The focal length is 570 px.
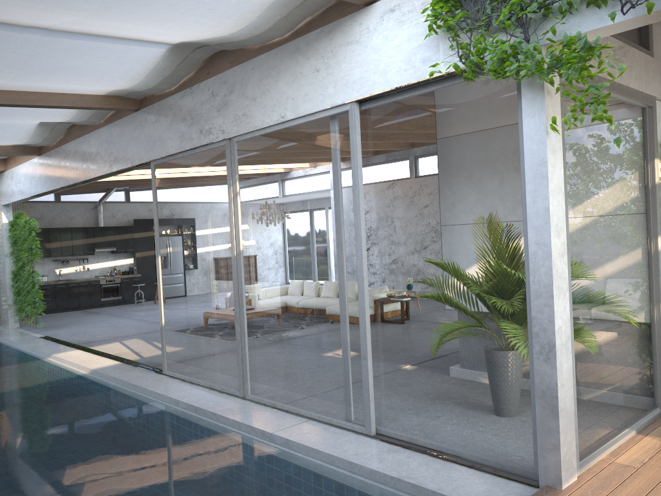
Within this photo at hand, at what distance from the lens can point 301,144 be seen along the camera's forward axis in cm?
515

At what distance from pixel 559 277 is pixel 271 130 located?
3.04 metres

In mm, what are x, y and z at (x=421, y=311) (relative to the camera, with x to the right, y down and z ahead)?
(690, 484, 4353)

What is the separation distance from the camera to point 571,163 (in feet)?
12.5

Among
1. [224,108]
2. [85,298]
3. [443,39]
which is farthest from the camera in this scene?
[85,298]

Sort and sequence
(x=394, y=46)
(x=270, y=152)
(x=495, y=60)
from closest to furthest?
(x=495, y=60) → (x=394, y=46) → (x=270, y=152)

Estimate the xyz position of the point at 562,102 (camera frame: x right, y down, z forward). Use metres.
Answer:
(1.48, -0.93, 3.65)

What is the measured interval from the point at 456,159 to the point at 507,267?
840 millimetres

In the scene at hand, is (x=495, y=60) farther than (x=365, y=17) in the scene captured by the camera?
No

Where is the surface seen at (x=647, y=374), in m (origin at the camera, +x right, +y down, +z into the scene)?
(2.58, 1.03, 4.67)

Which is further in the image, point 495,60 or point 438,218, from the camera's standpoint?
point 438,218

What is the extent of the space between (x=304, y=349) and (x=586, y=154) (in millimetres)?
2868

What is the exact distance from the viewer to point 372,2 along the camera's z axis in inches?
175

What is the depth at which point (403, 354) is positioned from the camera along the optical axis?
14.8ft

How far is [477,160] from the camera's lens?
12.9ft

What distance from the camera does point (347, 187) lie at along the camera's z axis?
474cm

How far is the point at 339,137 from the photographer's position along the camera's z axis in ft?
15.7

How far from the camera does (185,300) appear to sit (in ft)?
22.5

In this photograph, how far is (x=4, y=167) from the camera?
40.5 ft

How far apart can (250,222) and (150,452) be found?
7.58ft

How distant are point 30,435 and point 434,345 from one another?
3.89 metres

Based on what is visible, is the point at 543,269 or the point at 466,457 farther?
the point at 466,457

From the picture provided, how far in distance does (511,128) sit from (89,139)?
278 inches
